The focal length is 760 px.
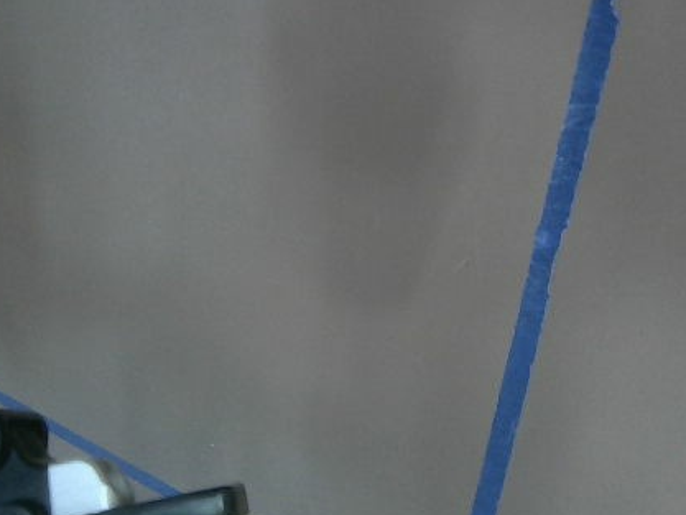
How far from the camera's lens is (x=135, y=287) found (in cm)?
38.1

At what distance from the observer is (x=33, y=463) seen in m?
0.171

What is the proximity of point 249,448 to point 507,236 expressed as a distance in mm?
184

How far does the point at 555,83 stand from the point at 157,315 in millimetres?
229

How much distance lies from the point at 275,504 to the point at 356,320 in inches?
4.92

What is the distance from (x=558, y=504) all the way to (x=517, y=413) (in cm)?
4.0

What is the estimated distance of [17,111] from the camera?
0.381 metres

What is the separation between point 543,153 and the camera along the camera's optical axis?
9.84 inches

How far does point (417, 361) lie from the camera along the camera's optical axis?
30.8 centimetres

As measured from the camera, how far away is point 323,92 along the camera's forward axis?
285 millimetres

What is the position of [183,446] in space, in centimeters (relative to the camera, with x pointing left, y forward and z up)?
(8.4, 40.7, -9.9)

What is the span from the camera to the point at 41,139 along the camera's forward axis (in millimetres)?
379

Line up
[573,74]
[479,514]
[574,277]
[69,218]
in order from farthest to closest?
1. [69,218]
2. [479,514]
3. [574,277]
4. [573,74]

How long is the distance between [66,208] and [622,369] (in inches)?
10.83

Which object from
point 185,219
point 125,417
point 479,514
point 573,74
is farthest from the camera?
point 125,417

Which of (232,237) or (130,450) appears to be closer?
(232,237)

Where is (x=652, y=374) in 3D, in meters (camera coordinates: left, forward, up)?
(-0.106, 0.257, -0.040)

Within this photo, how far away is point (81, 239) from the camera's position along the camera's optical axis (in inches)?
15.36

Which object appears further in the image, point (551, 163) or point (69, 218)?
point (69, 218)

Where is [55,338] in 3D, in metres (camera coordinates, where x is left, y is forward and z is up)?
(0.160, 0.432, -0.045)

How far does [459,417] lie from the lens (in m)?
0.306

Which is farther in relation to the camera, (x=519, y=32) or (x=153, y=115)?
(x=153, y=115)

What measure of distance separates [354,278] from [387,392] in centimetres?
5.1
